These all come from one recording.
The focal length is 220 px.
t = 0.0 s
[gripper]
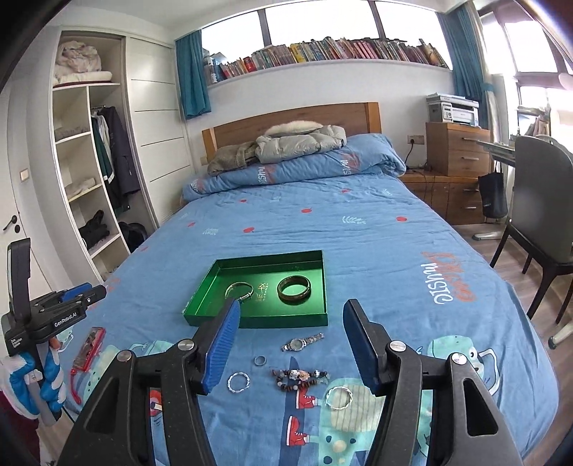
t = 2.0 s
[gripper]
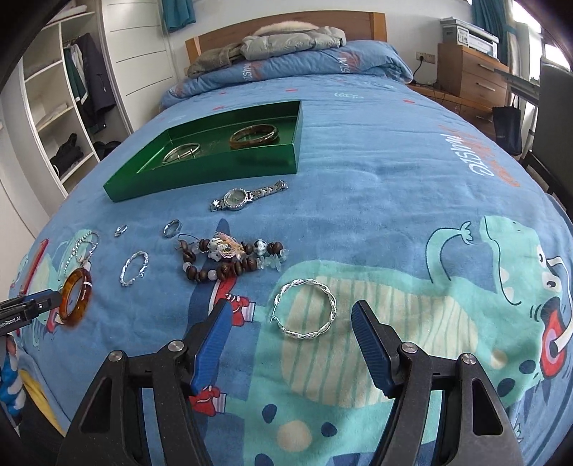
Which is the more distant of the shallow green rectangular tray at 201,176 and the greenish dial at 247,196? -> the shallow green rectangular tray
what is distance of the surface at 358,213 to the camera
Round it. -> around 17 cm
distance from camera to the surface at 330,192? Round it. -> around 20 cm
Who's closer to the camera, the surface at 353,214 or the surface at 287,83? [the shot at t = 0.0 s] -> the surface at 353,214
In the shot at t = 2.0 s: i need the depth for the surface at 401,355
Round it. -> around 7 cm
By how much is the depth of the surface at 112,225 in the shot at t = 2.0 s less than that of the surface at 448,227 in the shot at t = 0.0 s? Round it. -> 41 cm
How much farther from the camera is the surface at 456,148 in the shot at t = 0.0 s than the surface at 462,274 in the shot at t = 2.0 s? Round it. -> 109 cm
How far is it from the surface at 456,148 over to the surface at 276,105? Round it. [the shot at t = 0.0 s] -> around 150 cm
